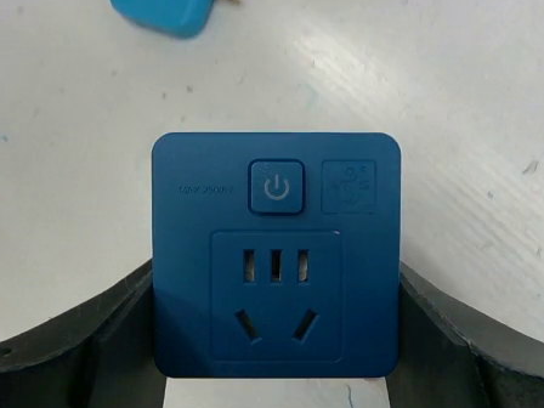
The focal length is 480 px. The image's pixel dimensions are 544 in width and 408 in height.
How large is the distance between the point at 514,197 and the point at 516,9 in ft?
0.28

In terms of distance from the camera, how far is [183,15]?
0.802 feet

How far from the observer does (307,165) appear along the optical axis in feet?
0.36

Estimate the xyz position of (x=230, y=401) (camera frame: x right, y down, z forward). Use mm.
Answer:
(-21, 97, 235)

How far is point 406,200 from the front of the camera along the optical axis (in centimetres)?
21.7

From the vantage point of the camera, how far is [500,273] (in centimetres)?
20.2

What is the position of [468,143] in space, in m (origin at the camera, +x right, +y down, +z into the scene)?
(0.087, -0.027, 0.210)

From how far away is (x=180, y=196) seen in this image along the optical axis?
0.11 metres

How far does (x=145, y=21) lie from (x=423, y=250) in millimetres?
182

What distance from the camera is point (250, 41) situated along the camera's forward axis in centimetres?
24.8

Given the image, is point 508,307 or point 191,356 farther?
point 508,307

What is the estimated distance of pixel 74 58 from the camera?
0.928 feet

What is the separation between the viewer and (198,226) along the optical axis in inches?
4.31

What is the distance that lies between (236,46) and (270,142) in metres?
0.16

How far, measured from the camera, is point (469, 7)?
21.5 centimetres

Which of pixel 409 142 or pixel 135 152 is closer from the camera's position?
pixel 409 142

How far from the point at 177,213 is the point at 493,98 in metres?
0.16

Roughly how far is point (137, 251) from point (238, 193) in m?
0.17

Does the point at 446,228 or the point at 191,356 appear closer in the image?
the point at 191,356

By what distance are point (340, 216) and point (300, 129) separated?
13.3 cm

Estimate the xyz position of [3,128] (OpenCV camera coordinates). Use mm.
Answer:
(-166, -47, 296)

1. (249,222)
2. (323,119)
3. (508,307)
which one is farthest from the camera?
(323,119)

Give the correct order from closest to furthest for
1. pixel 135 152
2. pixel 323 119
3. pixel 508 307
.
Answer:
1. pixel 508 307
2. pixel 323 119
3. pixel 135 152
